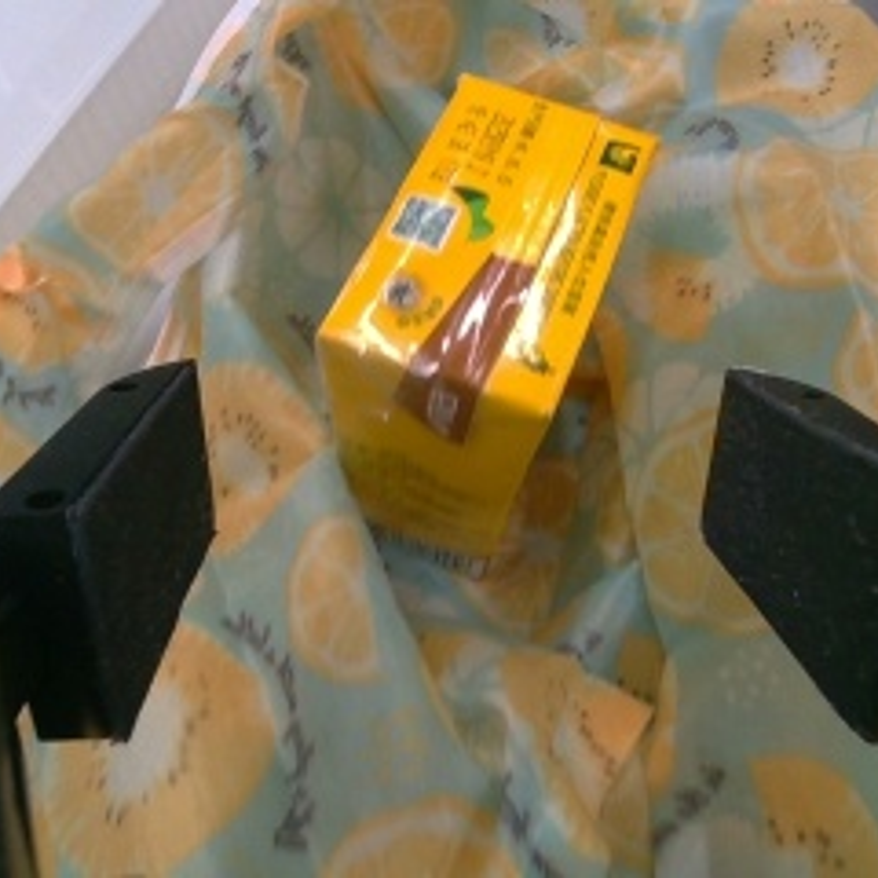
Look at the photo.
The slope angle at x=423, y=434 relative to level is 87°.
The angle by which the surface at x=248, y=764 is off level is 44°.
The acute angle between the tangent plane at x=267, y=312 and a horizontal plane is 62°.
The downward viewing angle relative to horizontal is 68°.
